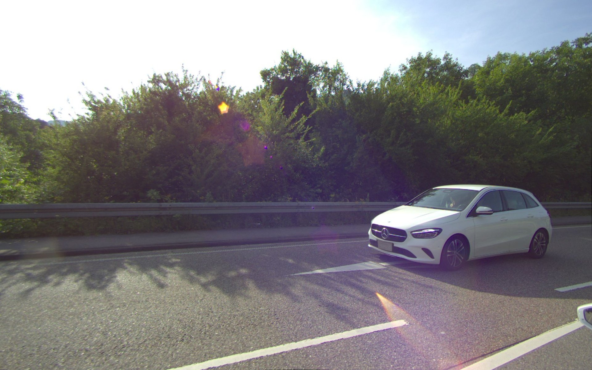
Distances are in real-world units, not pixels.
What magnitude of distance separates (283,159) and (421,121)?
243 inches

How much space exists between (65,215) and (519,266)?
973cm

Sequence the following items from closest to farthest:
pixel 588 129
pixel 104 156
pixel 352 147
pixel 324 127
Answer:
1. pixel 104 156
2. pixel 352 147
3. pixel 324 127
4. pixel 588 129

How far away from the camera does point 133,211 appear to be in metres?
7.67

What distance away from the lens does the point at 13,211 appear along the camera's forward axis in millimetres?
6637

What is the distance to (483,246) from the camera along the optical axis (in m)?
5.92

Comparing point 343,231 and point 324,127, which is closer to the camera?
point 343,231

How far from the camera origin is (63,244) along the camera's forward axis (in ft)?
19.7

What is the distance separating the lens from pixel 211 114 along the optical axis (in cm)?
1375

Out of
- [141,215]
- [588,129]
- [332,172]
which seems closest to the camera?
[141,215]

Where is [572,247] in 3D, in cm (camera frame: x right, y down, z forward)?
(706, 149, 781)

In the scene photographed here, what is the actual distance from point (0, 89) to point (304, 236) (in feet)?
115

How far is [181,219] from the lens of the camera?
821cm

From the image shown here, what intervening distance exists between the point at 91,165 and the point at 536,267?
11.7m

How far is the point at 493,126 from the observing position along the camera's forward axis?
1579 cm

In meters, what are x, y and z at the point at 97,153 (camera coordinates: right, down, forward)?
(-6.15, -0.99, 9.28)

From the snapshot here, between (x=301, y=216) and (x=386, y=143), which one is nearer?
(x=301, y=216)

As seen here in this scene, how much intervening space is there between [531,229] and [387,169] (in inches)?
300

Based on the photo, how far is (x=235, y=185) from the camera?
10633 mm

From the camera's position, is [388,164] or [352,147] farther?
[352,147]

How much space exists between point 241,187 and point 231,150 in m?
1.64

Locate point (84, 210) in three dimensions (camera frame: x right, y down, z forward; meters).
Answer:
(-5.12, 0.53, 7.26)

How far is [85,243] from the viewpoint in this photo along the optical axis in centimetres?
616
